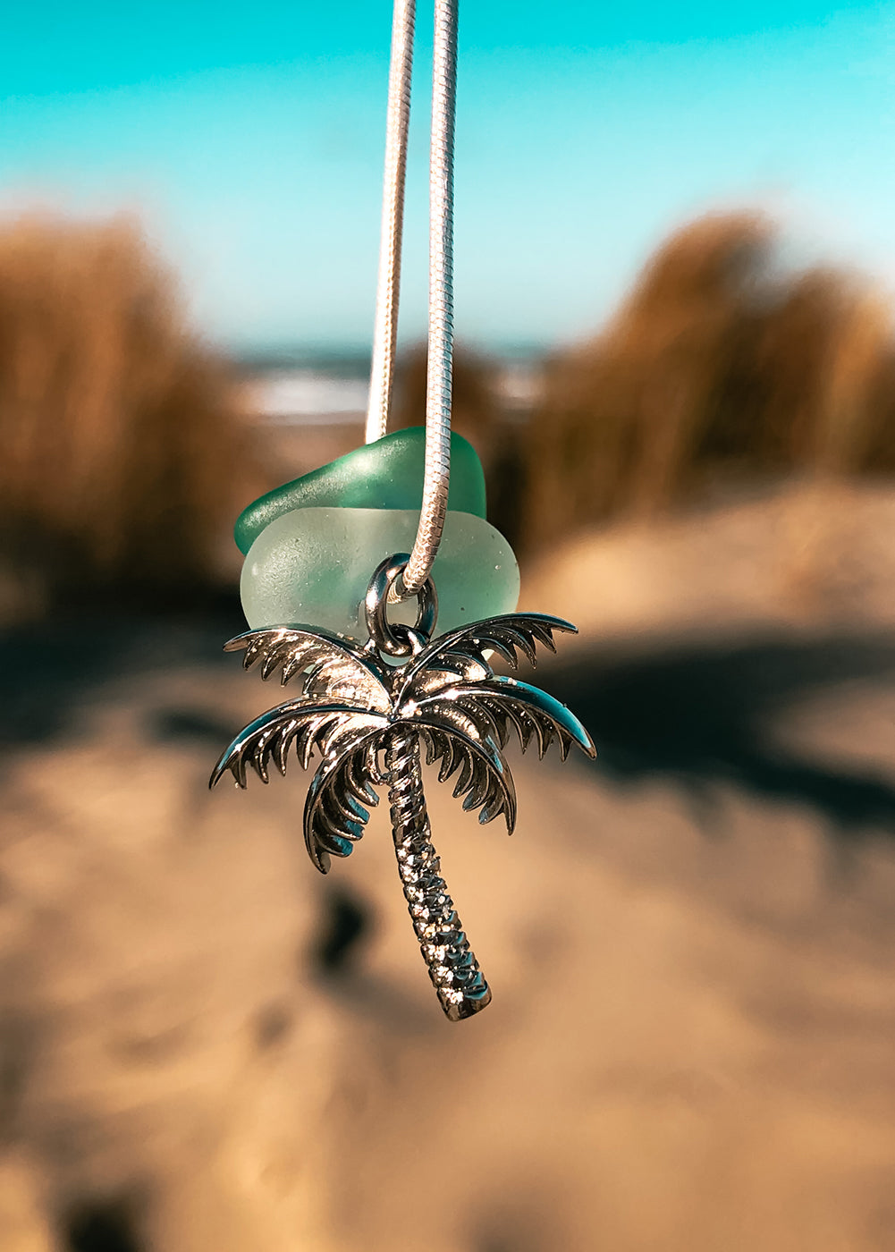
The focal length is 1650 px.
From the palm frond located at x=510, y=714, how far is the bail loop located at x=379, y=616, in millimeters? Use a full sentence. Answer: Taking depth into account, the palm frond located at x=510, y=714 and the bail loop located at x=379, y=616 are 10mm apart.
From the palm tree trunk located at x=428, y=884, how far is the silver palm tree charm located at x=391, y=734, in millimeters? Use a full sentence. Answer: Taking depth into account, the palm tree trunk located at x=428, y=884 and the silver palm tree charm located at x=391, y=734 are 10mm apart.
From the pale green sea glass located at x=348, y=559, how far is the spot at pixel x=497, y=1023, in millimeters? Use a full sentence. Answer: Taking depth into account, the pale green sea glass located at x=348, y=559 and the spot at pixel x=497, y=1023 are 43mm apart.
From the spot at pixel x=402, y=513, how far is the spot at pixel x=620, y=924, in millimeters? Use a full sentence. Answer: Taking depth into account, the spot at pixel x=402, y=513 and the spot at pixel x=620, y=924 are 49mm apart.
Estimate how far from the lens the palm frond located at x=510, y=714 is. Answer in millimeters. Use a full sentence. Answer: The distance between the lens and the palm frond located at x=510, y=714 is 104mm.
